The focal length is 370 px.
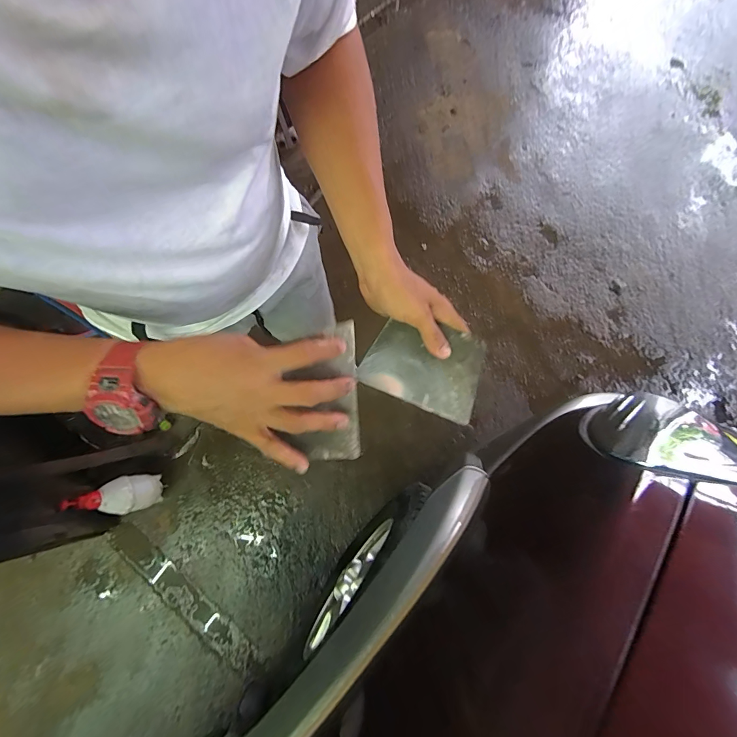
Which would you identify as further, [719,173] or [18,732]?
[719,173]

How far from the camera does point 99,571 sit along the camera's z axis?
4.034 feet

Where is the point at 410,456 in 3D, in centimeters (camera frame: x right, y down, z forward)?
(15.8, 33.0, 137.3)

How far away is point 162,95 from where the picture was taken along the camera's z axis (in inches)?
8.20

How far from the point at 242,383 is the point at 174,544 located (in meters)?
1.24

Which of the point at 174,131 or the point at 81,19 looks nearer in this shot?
the point at 81,19

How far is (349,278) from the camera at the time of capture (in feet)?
4.98

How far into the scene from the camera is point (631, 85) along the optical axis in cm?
182.1

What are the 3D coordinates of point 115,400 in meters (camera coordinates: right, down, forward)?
(-0.203, 0.025, 0.294)

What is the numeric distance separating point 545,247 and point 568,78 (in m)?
0.98

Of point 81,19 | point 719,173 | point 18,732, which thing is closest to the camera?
point 81,19

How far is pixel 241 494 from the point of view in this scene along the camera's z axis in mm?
1300

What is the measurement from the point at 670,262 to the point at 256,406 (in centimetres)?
195.0

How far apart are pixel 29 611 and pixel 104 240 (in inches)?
60.02

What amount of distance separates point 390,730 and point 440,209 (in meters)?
1.88

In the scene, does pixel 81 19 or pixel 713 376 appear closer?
pixel 81 19

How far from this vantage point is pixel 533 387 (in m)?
1.43

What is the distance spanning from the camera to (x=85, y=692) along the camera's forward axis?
1132mm

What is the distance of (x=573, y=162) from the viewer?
1.74 m

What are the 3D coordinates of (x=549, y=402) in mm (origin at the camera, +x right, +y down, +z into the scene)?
(686, 130, 1389)

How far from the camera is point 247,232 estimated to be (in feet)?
1.26

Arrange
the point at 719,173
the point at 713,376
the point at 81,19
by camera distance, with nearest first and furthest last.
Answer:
1. the point at 81,19
2. the point at 713,376
3. the point at 719,173

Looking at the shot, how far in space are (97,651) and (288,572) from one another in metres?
0.64
